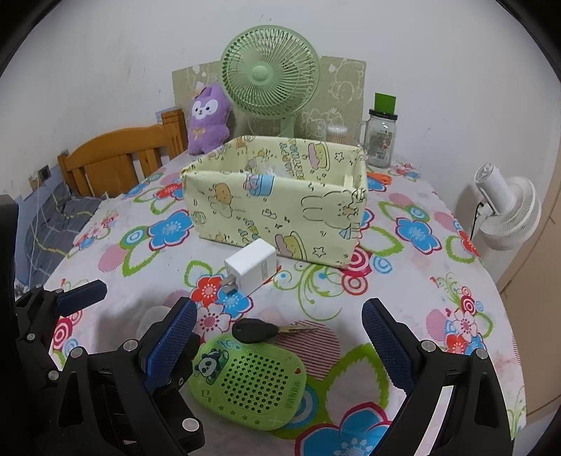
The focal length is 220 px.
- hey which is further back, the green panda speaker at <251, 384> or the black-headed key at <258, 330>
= black-headed key
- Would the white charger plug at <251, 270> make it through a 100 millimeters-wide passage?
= yes
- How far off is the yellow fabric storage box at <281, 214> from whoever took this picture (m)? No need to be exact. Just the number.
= 0.21
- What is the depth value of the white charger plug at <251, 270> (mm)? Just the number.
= 195
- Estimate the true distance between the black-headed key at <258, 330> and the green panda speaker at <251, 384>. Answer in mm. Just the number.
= 47
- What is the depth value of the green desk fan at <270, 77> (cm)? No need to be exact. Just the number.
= 32
